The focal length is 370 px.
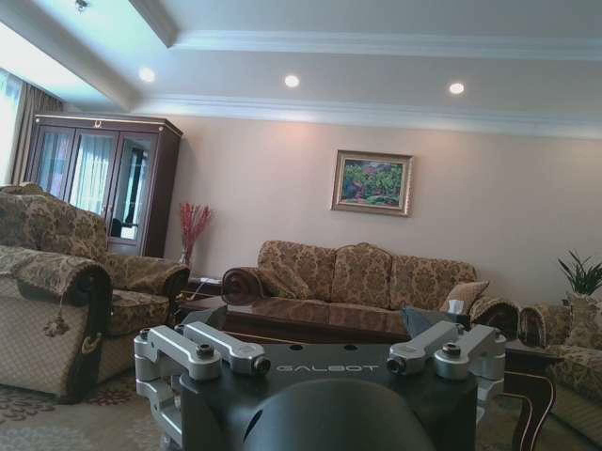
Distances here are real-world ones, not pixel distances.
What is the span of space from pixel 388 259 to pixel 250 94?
229.8cm

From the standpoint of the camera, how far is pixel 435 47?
2.853 m

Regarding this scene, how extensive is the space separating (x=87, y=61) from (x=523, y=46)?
3.853m

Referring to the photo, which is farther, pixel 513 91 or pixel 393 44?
pixel 513 91

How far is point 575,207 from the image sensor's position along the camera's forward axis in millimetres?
3512

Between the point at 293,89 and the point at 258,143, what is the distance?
2.250ft

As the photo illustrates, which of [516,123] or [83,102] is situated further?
[83,102]

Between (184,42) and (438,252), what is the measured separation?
120.74 inches

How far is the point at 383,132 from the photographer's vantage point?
12.723 ft

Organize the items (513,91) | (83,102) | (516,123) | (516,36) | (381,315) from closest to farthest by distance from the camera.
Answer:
1. (381,315)
2. (516,36)
3. (513,91)
4. (516,123)
5. (83,102)

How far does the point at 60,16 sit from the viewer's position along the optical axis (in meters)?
2.963

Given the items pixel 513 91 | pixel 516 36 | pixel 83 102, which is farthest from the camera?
pixel 83 102

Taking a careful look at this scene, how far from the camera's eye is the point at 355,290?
340.1cm

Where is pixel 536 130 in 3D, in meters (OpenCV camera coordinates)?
(2.420, -0.985, 3.650)

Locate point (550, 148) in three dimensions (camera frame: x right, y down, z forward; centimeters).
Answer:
(253.4, -78.8, 360.9)

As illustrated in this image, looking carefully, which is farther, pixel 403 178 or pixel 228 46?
pixel 403 178

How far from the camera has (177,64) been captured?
3.510 metres

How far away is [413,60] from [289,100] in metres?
1.449

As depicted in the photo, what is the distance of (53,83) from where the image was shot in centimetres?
379.7

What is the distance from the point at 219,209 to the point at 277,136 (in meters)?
1.020

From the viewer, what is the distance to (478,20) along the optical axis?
2620mm

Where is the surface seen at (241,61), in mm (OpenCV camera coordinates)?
(-492, -1517, 3329)

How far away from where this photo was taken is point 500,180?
3.645 meters
